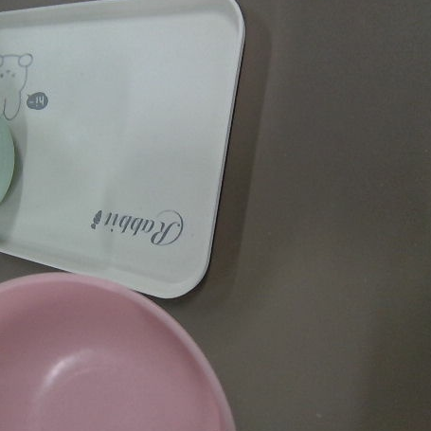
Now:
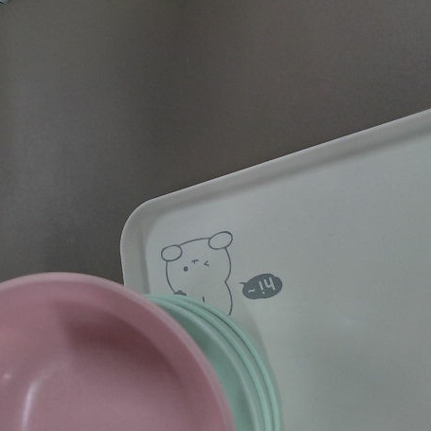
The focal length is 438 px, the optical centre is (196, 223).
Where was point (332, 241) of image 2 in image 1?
[82, 79]
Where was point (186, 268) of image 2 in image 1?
[2, 75]
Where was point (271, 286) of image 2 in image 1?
[41, 102]
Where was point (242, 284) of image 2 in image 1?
[27, 96]
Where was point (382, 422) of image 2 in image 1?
[66, 204]
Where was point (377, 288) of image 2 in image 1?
[93, 119]
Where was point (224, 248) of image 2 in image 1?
[26, 67]
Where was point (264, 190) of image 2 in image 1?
[59, 29]
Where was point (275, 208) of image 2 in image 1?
[60, 45]
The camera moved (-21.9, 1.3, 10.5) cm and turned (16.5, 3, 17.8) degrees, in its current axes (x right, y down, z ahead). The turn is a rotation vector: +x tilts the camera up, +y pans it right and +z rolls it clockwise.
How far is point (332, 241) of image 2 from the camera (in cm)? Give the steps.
In image 1: (82, 79)
Lens distortion: small
Corrected for the turn = (82, 79) rotated by (-16.5, -3, -17.8) degrees = (44, 250)
Shift in x = 44 − 332 = -288 px
Pixels from centre = 44 − 196 = -152 px
Depth = (focal length × move right − pixels from centre × move ahead) / shift = (438 × (-21.9) − (-152) × 10.5) / (-288) = (-9592.2 − (-1596)) / (-288) = -7996.2 / (-288) = 27.8 cm
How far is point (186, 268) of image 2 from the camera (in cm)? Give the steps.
In image 1: (2, 75)
Lens distortion: small
Corrected for the turn = (2, 75) rotated by (-16.5, -3, -17.8) degrees = (-35, 271)
Shift in x = -35 − 186 = -221 px
Pixels from centre = -35 − 196 = -231 px
Depth = (focal length × move right − pixels from centre × move ahead) / shift = (438 × (-21.9) − (-231) × 10.5) / (-221) = (-9592.2 − (-2425.5)) / (-221) = -7166.7 / (-221) = 32.4 cm
